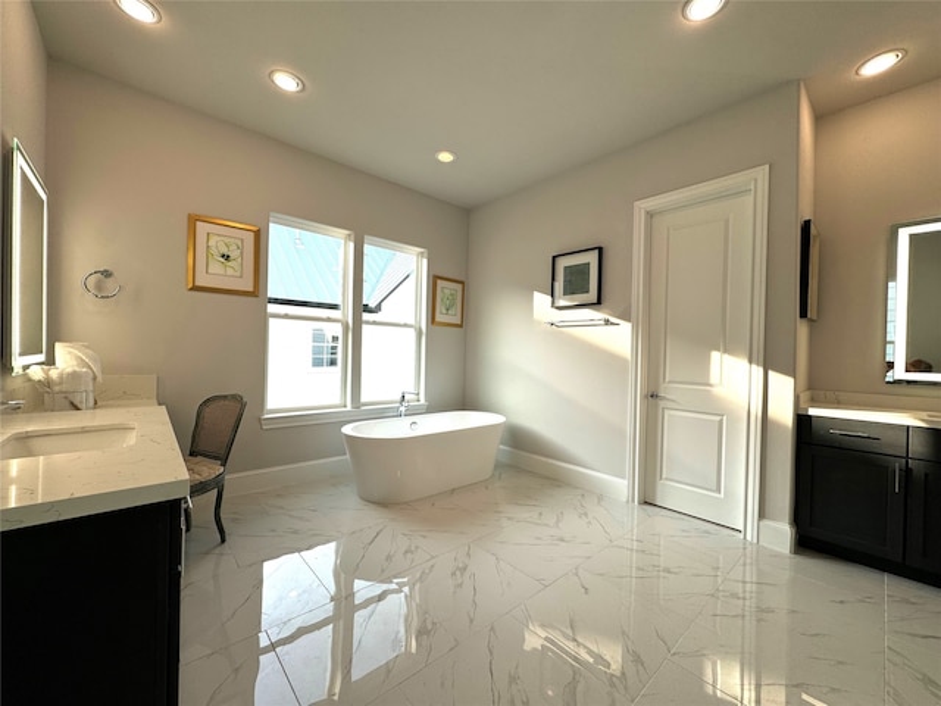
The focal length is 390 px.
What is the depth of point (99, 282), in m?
2.414
